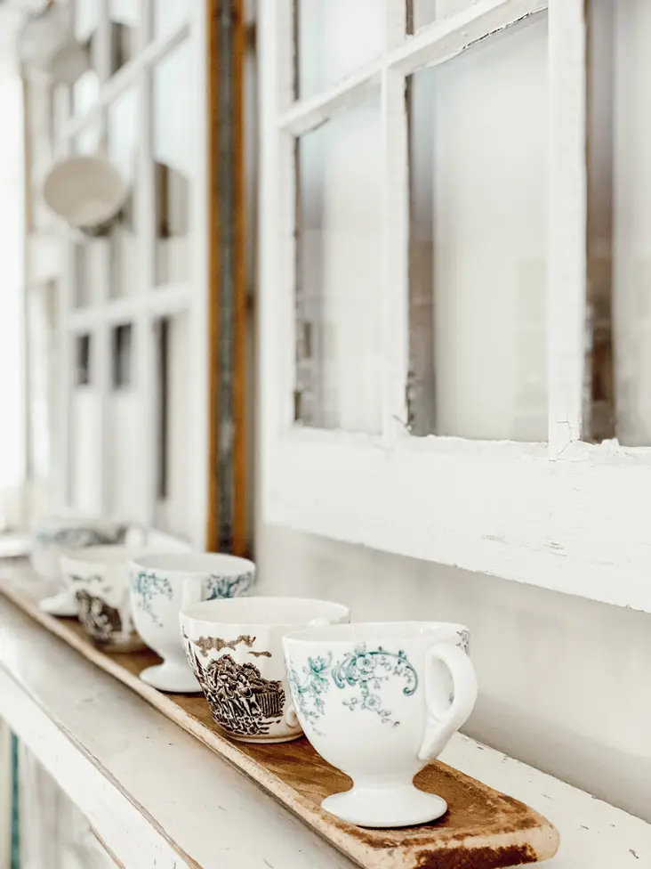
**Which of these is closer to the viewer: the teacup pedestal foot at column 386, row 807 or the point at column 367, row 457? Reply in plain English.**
The teacup pedestal foot at column 386, row 807 is in front.

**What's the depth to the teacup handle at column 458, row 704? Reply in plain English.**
It's about 74.4 cm away.

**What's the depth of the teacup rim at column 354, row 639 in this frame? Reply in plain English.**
81.4 cm or so.

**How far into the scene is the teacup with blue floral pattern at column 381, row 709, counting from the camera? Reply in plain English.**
The depth is 75.5 cm.

